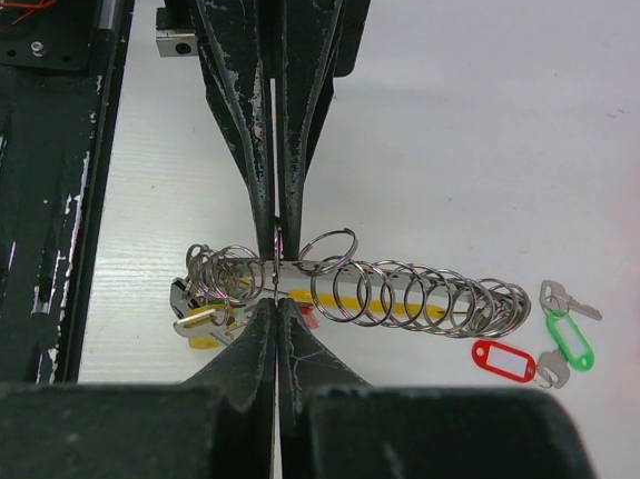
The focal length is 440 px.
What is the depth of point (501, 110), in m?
0.387
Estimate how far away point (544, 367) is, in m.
0.316
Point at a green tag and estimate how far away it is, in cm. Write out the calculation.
Position in the image: (562, 327)
Opposite edges: (553, 311), (588, 369)
Apparent span = sqrt((588 - 553)^2 + (369 - 311)^2) = 68 px
True span ≈ 4.8 cm
Depth = focal length * true span / apparent span = 440 * 4.8 / 68 = 31.1 cm
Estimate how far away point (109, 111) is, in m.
0.332
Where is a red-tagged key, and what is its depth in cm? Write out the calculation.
Position in the image: (498, 358)
Opposite edges: (472, 348), (534, 372)
Apparent span = sqrt((534 - 472)^2 + (372 - 348)^2) = 66 px
True span ≈ 4.9 cm
Depth = focal length * true span / apparent span = 440 * 4.9 / 66 = 32.7 cm
